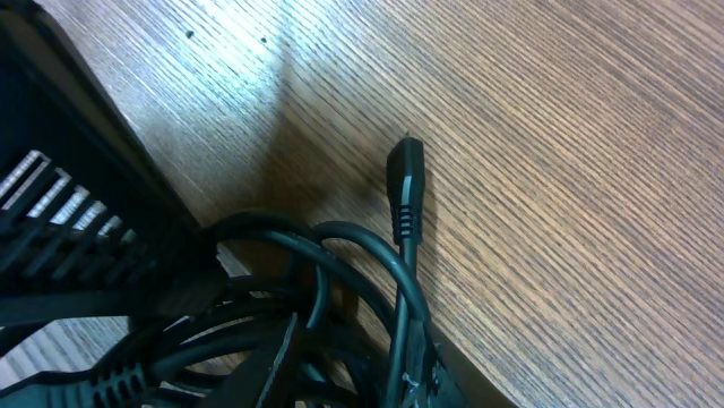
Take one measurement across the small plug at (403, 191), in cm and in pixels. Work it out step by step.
True size ~ 1.2 cm
Endpoints: (387, 191), (423, 191)
Apparent size = 423 - 387 = 36 px
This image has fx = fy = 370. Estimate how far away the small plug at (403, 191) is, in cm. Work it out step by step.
Depth = focal length * true size / apparent size = 370 * 1.2 / 36 = 12.3 cm
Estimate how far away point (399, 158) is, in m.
0.125
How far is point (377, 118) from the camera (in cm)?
14.7
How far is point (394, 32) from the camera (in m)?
0.153
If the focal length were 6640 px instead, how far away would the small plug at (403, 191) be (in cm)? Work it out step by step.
Depth = focal length * true size / apparent size = 6640 * 1.2 / 36 = 221.3 cm
